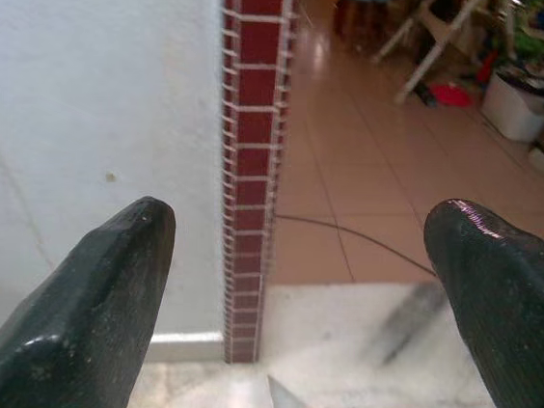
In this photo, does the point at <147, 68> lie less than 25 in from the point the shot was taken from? Yes.
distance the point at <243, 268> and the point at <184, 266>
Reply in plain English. I'd say 4.3 in.
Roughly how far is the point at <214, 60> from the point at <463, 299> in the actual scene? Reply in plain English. About 16.0 in apart.
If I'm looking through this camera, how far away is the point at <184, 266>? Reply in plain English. 26.1 in, roughly.
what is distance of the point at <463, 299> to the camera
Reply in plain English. Looks like 3.3 in.
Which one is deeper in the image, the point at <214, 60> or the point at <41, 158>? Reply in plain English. The more distant is the point at <41, 158>.
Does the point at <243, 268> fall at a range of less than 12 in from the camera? No.
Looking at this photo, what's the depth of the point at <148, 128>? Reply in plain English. Approximately 19.1 in.
